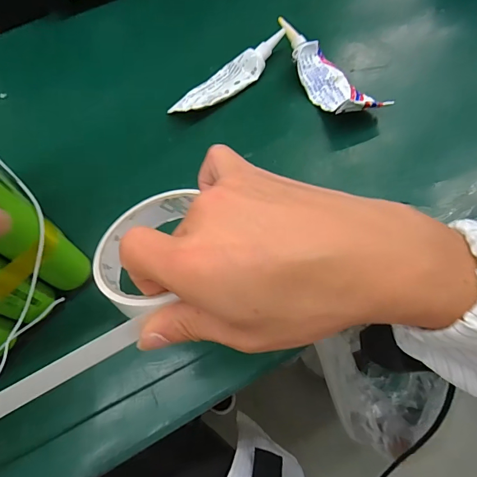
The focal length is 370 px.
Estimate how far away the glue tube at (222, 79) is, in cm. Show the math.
Opposite edges: (169, 114), (284, 30)
Physical span ≈ 14.6 cm
Apparent span = √((284 − 169)² + (114 − 30)²) = 142 px
Distance from the camera = focal length × physical span / apparent span = 370 × 14.6 / 142 = 38.0 cm
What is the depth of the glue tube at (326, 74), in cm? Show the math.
Opposite edges: (278, 17), (391, 105)
Physical span ≈ 14.3 cm
Apparent span = √((391 − 278)² + (105 − 17)²) = 143 px
Distance from the camera = focal length × physical span / apparent span = 370 × 14.3 / 143 = 37.0 cm
